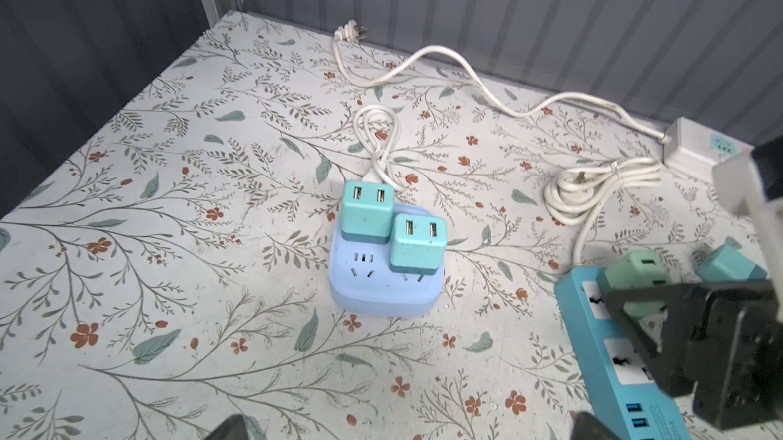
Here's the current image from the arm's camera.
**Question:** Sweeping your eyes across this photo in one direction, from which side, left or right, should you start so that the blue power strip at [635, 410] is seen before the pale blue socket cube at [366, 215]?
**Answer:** Right.

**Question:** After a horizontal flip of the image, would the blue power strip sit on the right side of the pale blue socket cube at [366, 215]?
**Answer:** No.

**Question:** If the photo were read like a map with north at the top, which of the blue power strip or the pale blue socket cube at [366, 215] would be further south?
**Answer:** The blue power strip.

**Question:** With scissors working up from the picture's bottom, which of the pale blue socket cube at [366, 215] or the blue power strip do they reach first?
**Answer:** The blue power strip.

